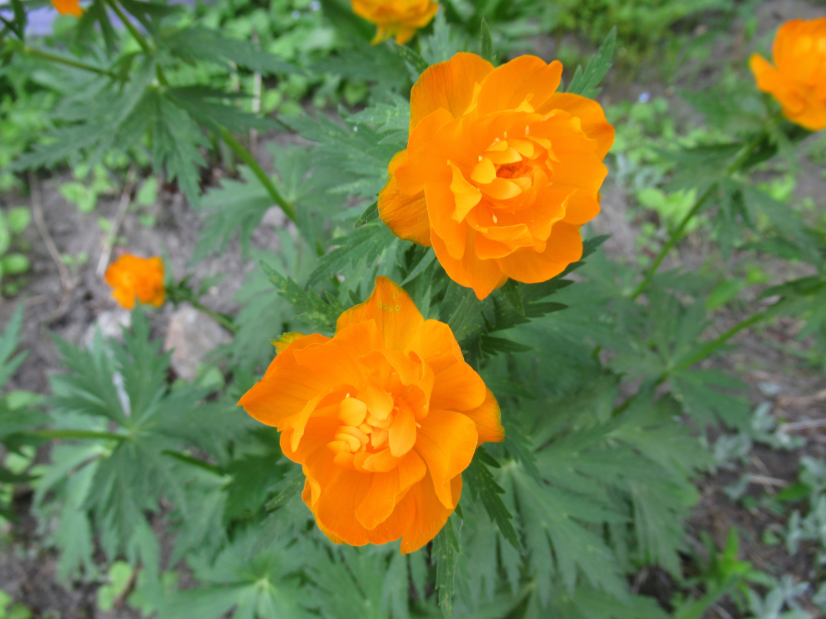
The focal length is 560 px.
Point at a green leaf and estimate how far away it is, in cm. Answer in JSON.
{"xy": [221, 50], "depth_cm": 17.0}
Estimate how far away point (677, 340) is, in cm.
21.3
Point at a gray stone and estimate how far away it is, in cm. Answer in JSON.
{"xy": [192, 339], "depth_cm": 28.1}
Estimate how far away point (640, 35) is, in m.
0.36
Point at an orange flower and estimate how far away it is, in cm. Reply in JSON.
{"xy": [379, 421], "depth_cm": 9.7}
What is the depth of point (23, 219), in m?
0.33
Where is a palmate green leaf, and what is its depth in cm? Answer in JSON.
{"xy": [139, 427], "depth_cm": 18.0}
